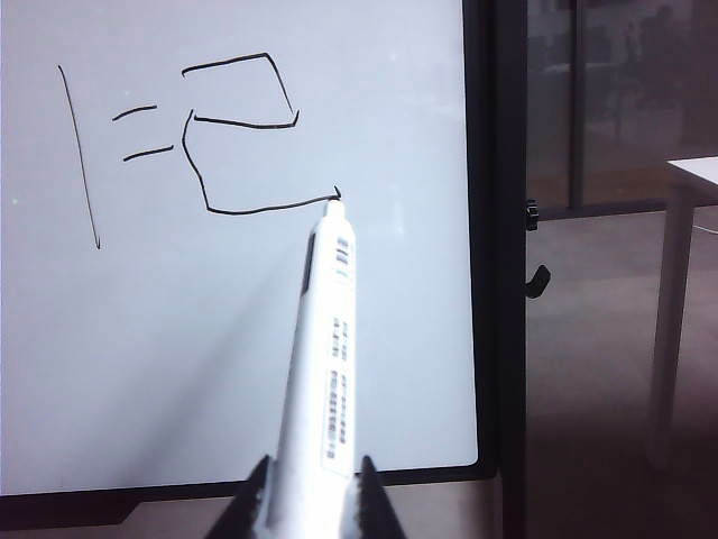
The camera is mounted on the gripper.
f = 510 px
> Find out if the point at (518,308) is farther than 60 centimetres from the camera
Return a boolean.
false
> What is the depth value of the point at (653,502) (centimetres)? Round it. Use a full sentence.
The distance from the camera to the point at (653,502) is 123 centimetres.
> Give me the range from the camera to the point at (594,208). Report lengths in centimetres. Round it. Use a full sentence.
The distance from the camera to the point at (594,208) is 297 centimetres.
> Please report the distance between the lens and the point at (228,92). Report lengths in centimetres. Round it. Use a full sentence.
In this image, the depth of the point at (228,92) is roughly 35 centimetres.
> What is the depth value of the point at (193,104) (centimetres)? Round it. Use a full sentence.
In this image, the depth of the point at (193,104) is roughly 35 centimetres.
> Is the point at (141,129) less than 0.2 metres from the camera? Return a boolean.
false
